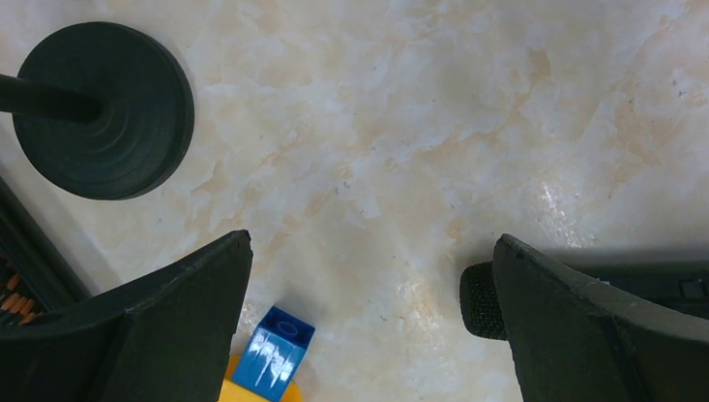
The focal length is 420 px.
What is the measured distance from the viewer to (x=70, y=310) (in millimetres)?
84

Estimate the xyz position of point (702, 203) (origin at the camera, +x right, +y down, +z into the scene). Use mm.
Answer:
(214, 2, 247)

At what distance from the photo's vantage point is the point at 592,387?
0.081 metres

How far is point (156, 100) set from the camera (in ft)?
0.823

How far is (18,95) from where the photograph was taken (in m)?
0.197

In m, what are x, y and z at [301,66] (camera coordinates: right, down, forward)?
(-0.033, -0.084, 0.259)

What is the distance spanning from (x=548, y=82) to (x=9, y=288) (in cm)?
34.4

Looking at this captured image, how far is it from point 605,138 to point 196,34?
0.261 metres

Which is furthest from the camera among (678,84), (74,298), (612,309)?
(74,298)

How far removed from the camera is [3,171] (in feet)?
0.914

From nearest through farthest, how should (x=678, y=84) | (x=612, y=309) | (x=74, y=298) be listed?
(x=612, y=309)
(x=678, y=84)
(x=74, y=298)

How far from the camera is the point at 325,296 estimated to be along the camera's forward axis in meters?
0.270

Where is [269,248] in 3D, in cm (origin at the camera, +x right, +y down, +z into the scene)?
(-5.4, 3.0, 27.0)

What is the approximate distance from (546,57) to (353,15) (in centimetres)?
12.0

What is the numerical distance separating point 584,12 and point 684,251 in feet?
0.522

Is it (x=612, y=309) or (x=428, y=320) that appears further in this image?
(x=428, y=320)

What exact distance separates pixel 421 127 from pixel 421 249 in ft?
0.249

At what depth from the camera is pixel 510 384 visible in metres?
0.266

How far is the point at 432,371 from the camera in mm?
269

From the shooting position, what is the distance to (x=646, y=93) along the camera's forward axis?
0.800 ft

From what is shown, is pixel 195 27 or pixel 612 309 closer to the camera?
pixel 612 309

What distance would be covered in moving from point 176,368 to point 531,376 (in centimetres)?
9.0
